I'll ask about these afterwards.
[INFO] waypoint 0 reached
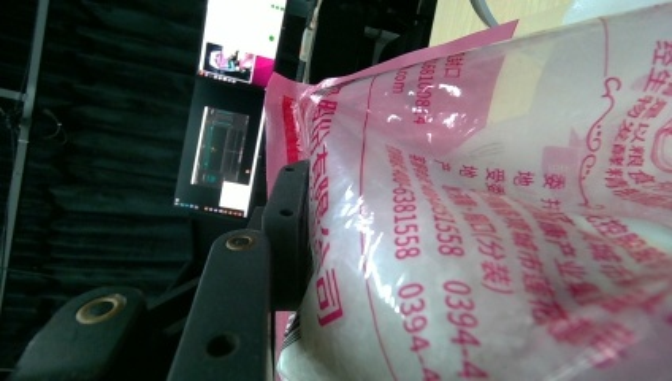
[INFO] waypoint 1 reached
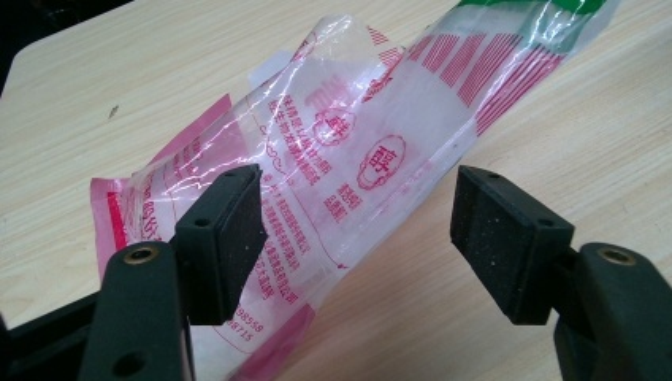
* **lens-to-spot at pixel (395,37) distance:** 26 cm
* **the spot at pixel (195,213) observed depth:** 8 cm
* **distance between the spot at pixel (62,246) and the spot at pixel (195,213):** 19 cm
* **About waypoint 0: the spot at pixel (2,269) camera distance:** 182 cm
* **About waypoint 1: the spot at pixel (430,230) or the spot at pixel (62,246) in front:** the spot at pixel (430,230)
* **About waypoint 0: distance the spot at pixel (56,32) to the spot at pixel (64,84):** 26 cm
